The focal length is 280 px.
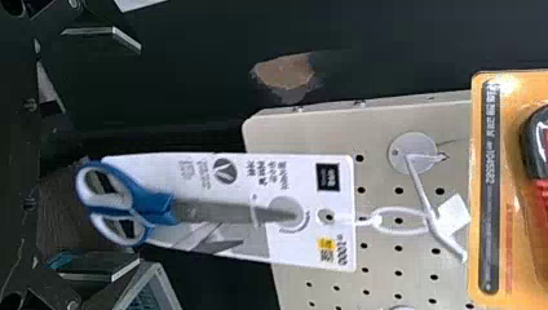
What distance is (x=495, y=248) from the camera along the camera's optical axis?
0.134m

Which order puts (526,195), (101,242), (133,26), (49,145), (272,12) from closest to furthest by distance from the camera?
(526,195)
(272,12)
(133,26)
(49,145)
(101,242)

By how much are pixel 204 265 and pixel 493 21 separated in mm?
393

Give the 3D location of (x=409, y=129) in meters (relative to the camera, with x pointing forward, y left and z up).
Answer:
(0.203, -0.098, 0.018)

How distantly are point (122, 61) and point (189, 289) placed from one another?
0.322 meters

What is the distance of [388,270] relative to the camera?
257 millimetres

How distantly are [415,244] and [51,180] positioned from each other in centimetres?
41.4

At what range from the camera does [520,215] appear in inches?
5.25

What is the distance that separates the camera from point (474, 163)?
144 millimetres

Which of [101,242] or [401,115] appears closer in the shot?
[401,115]

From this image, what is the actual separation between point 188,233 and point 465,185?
0.674ft

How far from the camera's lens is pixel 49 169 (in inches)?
13.29

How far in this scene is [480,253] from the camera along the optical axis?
13.5 centimetres

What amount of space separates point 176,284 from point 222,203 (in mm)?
310

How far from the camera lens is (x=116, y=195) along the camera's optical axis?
0.673 ft

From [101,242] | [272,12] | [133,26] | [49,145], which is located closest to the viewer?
[272,12]

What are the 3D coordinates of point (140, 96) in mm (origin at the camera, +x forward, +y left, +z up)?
(306, 147, 64)

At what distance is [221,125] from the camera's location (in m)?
0.253

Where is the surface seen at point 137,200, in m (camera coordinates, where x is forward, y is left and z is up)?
(0.192, 0.094, -0.032)

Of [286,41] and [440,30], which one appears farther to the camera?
[286,41]

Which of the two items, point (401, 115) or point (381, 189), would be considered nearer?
point (401, 115)

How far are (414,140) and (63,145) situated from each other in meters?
0.400

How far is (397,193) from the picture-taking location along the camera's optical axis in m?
0.228
